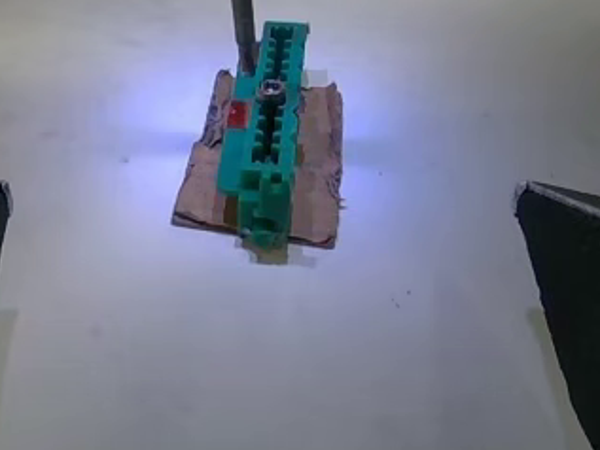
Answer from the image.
Operator: pixel (197, 403) further from lens than pixel (472, 214)
Robot: No
Operator: Depth estimate for pixel (110, 40), please. Use metres. Tell me briefly.
Robot: Around 0.161 m.
Operator: Taking depth into account, what's the distance between pixel (110, 40) and pixel (186, 34) (metres)? Tell me briefly.
Robot: About 0.017 m apart.
Operator: Where along the depth axis is pixel (209, 91), counting from the camera (metres)? Tell me briefly.
Robot: Close to 0.151 m.
Operator: Under 0.08 m from the camera, pixel (402, 97)?
Robot: No
Operator: So how far is pixel (402, 97) from pixel (209, 91) (metres)? Tell me briefly.
Robot: ~0.039 m
